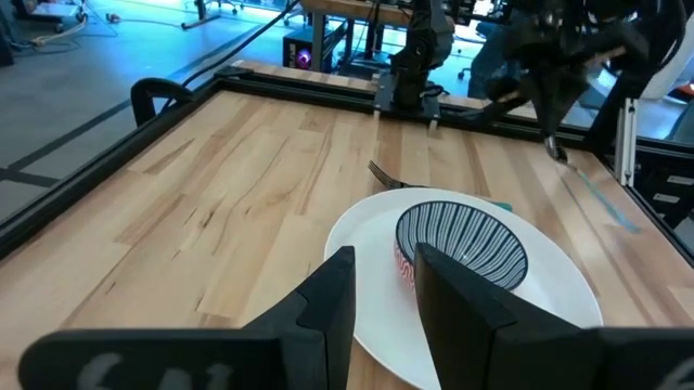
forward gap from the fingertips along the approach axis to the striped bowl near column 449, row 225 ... 24 centimetres
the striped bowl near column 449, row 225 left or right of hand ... right
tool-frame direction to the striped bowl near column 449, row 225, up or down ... down
